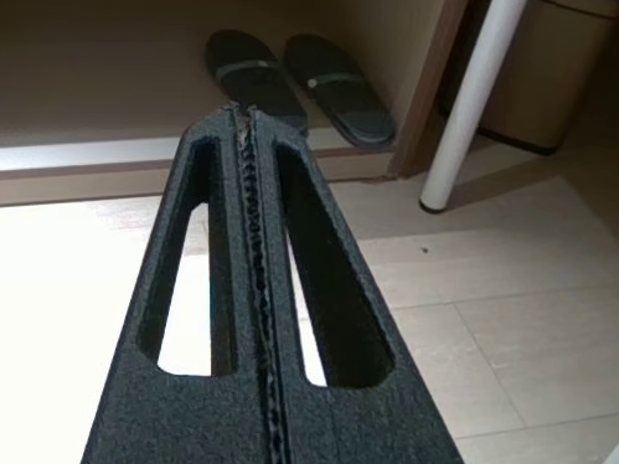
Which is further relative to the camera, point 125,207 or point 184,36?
point 184,36

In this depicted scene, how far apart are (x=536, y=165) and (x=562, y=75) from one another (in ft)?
0.499

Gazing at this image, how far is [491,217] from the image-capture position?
129.1cm

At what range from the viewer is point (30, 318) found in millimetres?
984

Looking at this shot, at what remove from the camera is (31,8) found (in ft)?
4.434

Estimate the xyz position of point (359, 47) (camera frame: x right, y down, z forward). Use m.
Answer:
(0.077, -0.307, 1.356)

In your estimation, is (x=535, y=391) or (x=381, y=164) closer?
(x=535, y=391)

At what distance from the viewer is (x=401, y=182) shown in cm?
131.2

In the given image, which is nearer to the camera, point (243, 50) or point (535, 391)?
point (535, 391)

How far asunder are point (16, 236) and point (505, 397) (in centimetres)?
67.1

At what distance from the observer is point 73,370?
94.9 centimetres

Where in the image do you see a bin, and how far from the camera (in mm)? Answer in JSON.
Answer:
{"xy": [543, 63], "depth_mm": 1346}

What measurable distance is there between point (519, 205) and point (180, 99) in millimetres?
553

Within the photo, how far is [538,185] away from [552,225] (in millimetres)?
90

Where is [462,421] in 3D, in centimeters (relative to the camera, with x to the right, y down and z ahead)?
(17.4, 22.4, 101.9)

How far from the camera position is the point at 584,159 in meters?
1.435

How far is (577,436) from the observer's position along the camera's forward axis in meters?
1.041

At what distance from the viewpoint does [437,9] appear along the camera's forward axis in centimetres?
113.7
